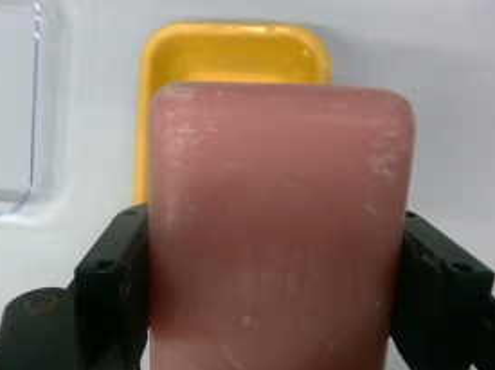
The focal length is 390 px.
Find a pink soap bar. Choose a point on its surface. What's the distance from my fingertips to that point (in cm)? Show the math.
Where the fingertips would meet: pixel (255, 238), depth ~ 11.2 cm
Pink soap bar: pixel (281, 157), depth ~ 6.7 cm
Ahead = object depth - fingertip depth = 6.7 - 11.2 = -4.5 cm
Right of the fingertips ~ 0.1 cm
Down from the fingertips ~ -1.6 cm
Total distance = sqrt(ahead**2 + right**2 + down**2) = sqrt((-4.5)**2 + 0.1**2 + (-1.6)**2) = 4.8 cm
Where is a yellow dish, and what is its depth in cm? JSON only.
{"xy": [197, 51], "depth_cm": 19.9}
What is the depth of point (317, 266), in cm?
7.4
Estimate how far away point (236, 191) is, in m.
0.07
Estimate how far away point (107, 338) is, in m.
0.07
